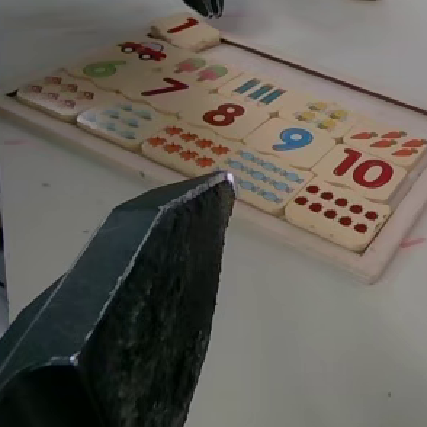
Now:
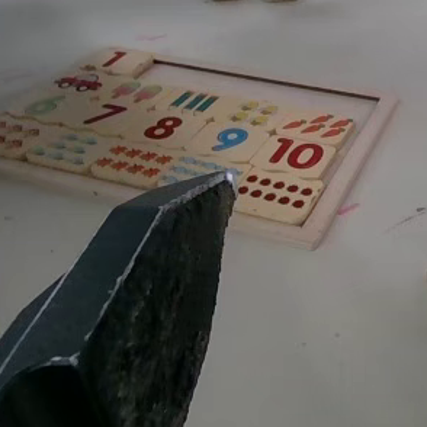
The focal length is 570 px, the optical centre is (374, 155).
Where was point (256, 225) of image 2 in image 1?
[312, 245]
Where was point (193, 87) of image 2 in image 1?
[260, 76]
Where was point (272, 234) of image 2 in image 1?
[328, 257]
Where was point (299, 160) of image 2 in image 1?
[366, 177]
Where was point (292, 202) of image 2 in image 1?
[354, 225]
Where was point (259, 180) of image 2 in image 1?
[320, 193]
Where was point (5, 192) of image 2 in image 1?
[47, 155]
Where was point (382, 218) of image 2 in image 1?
out of view
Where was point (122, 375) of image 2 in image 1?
on the gripper
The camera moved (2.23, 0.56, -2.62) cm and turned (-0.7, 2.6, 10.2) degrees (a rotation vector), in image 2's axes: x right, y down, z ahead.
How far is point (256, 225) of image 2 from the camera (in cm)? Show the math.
Same point in image 1: (312, 245)
Lens distortion: small
Corrected for the turn = (312, 245) rotated by (0.7, -2.6, -10.2) degrees = (302, 250)
Shift in x = 302 - 256 = 46 px
Pixels from centre = 302 - 374 = -72 px
Depth = (focal length * move right - pixels from centre * move ahead) / shift = (570 * 2.23 - (-72) * (-2.62)) / 46 = (1271.1 - 188.64) / 46 = 1082.46 / 46 = 23.5 cm
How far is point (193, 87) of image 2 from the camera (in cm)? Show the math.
Same point in image 1: (260, 76)
Lens distortion: small
Corrected for the turn = (260, 76) rotated by (0.7, -2.6, -10.2) degrees = (220, 92)
Shift in x = 220 - 193 = 27 px
Pixels from centre = 220 - 374 = -154 px
Depth = (focal length * move right - pixels from centre * move ahead) / shift = (570 * 2.23 - (-154) * (-2.62)) / 27 = (1271.1 - 403.48) / 27 = 867.62 / 27 = 32.1 cm
